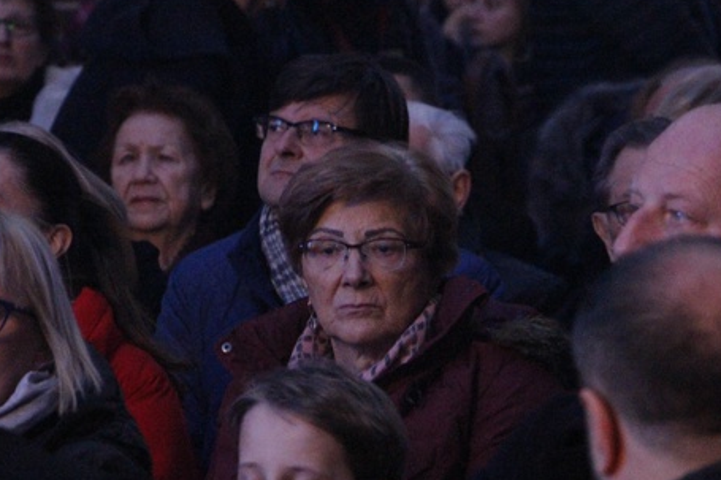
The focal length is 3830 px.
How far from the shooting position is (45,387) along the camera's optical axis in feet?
22.2

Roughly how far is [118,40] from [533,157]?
137 centimetres

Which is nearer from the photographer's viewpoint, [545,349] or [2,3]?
[545,349]

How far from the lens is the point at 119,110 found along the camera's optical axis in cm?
1142

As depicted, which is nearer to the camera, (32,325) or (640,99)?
(32,325)

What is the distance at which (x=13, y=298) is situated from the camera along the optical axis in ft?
22.9

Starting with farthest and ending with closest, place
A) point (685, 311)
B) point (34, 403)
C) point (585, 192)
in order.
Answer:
point (585, 192)
point (34, 403)
point (685, 311)

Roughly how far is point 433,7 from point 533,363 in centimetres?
1201

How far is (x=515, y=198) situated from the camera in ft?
47.8

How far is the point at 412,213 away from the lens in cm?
810

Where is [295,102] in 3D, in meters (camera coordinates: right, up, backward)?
(-0.17, 0.35, -9.80)

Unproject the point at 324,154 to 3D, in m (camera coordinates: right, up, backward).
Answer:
(-0.08, 0.20, -8.86)

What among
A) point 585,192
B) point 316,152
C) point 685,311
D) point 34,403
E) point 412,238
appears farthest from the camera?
point 585,192

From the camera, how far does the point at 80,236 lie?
8608 millimetres

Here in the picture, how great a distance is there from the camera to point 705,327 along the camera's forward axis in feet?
14.5

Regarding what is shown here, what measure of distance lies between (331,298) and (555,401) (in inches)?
75.2

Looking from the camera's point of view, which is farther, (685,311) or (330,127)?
(330,127)

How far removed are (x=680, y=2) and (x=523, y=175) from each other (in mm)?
1935

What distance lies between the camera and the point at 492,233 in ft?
44.5

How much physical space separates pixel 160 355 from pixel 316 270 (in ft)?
1.52

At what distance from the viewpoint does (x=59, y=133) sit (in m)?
12.3

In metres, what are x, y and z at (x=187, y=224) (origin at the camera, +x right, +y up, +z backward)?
(-0.51, 0.05, -11.33)

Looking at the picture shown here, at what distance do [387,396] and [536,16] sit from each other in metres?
6.55
